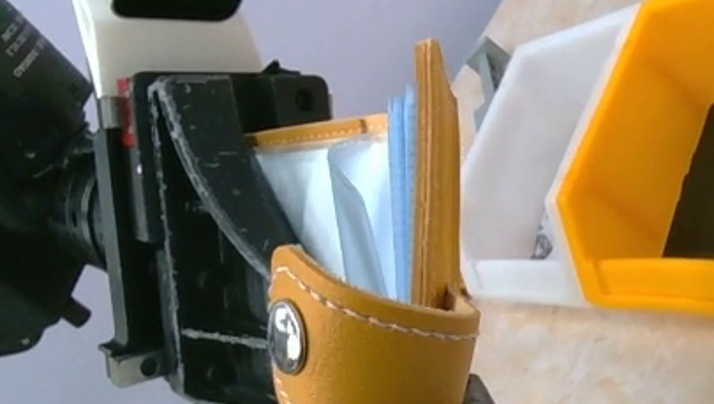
Identify the one closer to the camera: the spot at [423, 392] or the spot at [348, 13]. Answer: the spot at [423, 392]
I'd like the distance from the camera to the spot at [134, 50]. Report lengths in centimeters. Answer: 24.4 cm
What distance separates the spot at [559, 376] from the camera (centimeters)? Answer: 45.4 cm
the camera and the spot at [304, 30] less than 100 cm apart? (Y/N) Answer: Y
